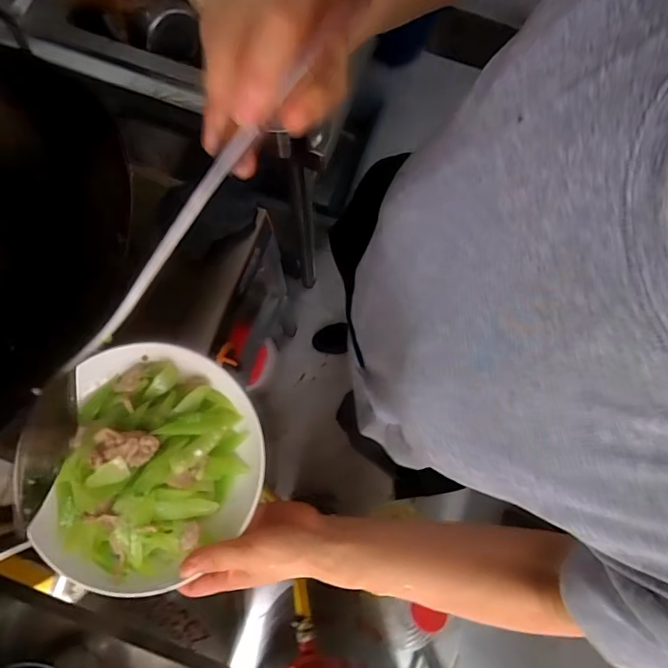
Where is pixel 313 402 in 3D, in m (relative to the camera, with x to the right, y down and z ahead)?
(-0.059, 0.201, 1.401)

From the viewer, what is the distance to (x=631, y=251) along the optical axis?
0.602ft

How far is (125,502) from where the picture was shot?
37.8cm

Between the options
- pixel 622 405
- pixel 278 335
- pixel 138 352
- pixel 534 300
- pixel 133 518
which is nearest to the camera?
pixel 622 405

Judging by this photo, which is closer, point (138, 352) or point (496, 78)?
point (496, 78)

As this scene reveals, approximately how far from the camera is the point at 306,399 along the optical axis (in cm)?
139.5

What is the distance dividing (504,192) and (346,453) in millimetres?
1264

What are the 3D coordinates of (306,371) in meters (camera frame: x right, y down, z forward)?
(-0.080, 0.110, 1.387)

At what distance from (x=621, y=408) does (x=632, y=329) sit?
3.1 cm

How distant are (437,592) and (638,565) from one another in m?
0.20

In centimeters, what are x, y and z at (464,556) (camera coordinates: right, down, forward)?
(10.3, 17.4, 37.7)

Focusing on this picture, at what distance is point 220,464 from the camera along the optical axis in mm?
410

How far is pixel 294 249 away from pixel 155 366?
3.209 ft

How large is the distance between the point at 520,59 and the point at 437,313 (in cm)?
13.3

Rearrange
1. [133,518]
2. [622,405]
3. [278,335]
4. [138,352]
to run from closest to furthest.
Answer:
[622,405] < [133,518] < [138,352] < [278,335]

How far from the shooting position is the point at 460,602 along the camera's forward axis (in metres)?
0.37

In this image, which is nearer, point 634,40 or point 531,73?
point 634,40

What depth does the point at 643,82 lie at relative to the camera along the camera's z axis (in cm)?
18.4

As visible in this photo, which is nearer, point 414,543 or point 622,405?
point 622,405

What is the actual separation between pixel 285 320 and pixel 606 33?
122.8 centimetres

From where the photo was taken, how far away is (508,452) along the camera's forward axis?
0.23 metres

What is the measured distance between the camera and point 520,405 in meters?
0.23

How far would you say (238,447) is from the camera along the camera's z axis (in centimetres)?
42.2
